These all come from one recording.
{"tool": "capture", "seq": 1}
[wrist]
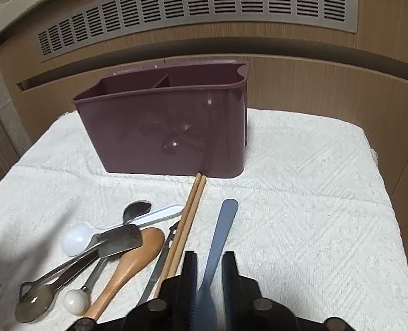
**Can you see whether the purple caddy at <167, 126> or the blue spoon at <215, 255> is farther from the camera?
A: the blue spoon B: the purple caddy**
B

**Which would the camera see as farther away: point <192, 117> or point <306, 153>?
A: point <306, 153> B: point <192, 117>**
A

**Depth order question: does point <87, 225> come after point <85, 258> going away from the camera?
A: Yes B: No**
A

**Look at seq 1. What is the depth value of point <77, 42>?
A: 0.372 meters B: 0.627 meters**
A

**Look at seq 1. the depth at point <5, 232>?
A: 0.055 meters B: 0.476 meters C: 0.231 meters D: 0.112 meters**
C

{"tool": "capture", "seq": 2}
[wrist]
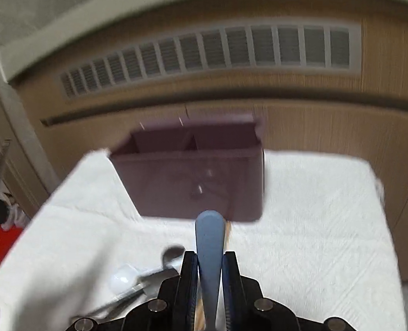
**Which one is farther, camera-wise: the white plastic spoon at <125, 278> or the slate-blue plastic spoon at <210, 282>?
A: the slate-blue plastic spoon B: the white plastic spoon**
B

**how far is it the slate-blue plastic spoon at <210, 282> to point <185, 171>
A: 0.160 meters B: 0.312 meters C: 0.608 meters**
A

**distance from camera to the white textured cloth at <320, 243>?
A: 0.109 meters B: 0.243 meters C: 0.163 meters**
B

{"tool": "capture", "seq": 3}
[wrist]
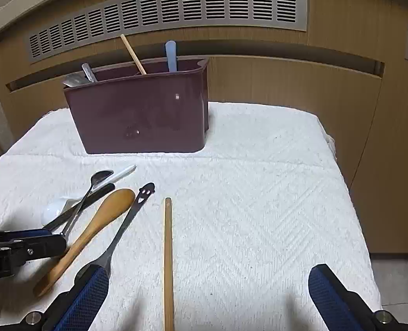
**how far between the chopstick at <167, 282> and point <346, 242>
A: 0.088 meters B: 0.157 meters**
B

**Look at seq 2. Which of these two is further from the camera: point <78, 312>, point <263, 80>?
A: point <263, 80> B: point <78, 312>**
A

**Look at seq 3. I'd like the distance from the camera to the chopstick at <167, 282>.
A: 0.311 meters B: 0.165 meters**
B

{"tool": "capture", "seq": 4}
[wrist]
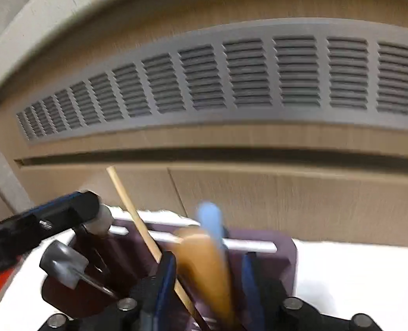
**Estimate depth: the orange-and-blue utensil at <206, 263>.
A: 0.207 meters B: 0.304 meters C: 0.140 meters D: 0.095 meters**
C

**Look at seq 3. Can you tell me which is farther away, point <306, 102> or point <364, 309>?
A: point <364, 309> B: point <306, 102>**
B

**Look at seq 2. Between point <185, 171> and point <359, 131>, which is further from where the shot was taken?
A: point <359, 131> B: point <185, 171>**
A

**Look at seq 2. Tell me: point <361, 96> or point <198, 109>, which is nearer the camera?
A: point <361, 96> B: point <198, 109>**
A

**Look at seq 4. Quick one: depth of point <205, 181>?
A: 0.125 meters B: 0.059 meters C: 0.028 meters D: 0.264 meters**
D

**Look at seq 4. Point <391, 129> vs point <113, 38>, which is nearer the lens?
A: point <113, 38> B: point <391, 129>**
B

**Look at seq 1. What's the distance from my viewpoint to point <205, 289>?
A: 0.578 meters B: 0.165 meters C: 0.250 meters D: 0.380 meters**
B

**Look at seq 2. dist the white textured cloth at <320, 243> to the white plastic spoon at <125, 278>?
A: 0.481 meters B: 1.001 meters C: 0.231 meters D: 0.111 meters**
C

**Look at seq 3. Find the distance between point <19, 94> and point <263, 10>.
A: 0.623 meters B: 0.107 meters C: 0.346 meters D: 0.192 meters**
A

